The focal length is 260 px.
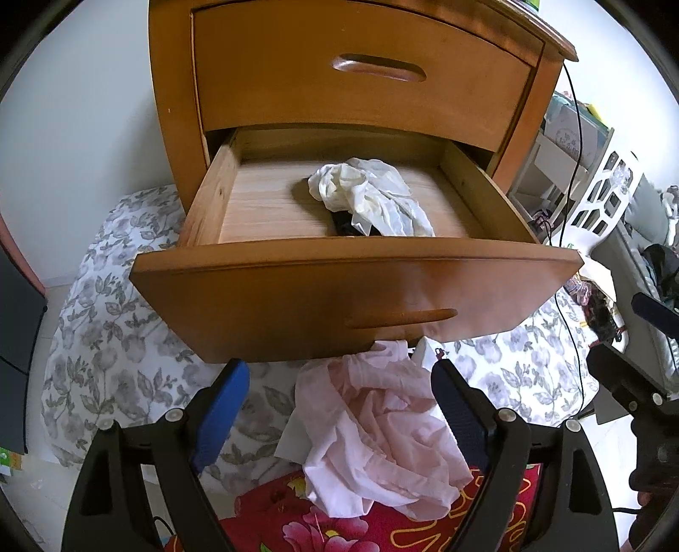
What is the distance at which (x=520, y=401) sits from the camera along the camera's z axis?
0.349 m

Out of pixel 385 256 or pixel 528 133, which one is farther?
pixel 528 133

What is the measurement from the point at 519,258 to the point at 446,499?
18.3 cm

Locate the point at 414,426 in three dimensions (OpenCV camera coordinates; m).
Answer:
(0.062, 0.110, 0.187)

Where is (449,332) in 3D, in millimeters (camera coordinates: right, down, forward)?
(113, 41, 248)

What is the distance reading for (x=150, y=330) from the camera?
1.156ft

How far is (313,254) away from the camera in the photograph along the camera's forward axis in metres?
0.132

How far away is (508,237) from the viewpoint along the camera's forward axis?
0.275 metres

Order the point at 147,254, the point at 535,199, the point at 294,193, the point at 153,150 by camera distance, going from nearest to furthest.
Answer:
the point at 147,254 < the point at 294,193 < the point at 153,150 < the point at 535,199

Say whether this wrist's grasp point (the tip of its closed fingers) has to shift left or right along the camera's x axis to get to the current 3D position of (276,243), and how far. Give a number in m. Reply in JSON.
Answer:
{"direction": "left", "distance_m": 0.032}

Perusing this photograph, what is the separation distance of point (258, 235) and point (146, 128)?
57.2cm

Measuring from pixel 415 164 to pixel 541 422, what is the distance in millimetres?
525

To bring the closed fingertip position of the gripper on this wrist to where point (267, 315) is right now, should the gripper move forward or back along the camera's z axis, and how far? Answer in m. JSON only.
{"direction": "forward", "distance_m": 0.038}

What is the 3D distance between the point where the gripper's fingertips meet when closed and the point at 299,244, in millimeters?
63

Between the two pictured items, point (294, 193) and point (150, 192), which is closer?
point (294, 193)

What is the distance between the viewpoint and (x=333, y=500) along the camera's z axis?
137mm

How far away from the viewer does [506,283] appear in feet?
0.592

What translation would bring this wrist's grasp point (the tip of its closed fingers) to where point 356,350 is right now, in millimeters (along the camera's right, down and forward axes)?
(18, 22, 117)

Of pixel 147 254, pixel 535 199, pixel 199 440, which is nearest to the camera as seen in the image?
pixel 199 440

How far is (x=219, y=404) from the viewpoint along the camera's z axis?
8.2 centimetres

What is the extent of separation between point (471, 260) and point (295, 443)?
0.814 feet

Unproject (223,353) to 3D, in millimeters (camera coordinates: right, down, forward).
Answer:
(-105, 56, 216)

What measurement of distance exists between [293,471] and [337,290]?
0.260m

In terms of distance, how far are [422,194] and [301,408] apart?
32.1 cm

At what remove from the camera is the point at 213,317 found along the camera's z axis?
0.529 feet

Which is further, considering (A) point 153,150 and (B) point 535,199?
(B) point 535,199

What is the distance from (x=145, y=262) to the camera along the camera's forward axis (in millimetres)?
117
